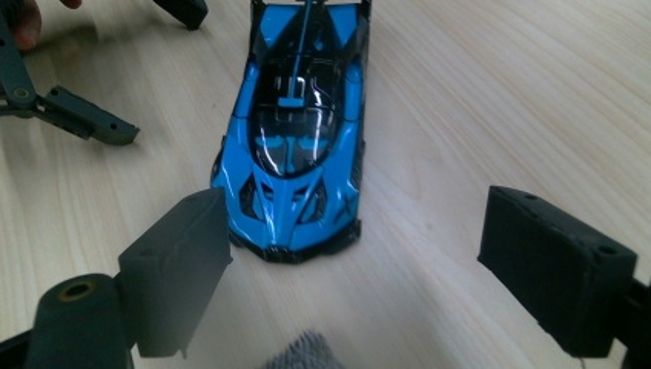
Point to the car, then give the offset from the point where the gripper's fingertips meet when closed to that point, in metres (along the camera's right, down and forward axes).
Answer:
[297, 145], offset (-0.021, -0.024, 0.039)

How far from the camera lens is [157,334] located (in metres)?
0.064

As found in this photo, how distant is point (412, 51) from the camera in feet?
0.668

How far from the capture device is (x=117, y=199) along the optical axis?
174 millimetres

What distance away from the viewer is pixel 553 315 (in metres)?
0.070

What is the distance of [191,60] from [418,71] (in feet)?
0.469

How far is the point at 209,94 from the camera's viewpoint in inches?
7.88

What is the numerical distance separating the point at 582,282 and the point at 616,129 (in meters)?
0.154

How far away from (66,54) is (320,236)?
0.223 metres

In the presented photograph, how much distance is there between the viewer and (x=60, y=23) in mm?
241

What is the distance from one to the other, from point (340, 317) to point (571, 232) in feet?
0.318

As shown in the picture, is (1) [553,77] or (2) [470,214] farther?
(1) [553,77]

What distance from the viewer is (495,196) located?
0.285 feet

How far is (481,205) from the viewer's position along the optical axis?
0.157m

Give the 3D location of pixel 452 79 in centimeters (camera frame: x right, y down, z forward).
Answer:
(7.3, -6.0, 19.2)

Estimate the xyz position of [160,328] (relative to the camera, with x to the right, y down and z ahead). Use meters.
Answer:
(-0.032, 0.028, 0.064)

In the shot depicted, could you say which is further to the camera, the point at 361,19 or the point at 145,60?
the point at 145,60

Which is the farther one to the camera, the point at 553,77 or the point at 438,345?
the point at 553,77
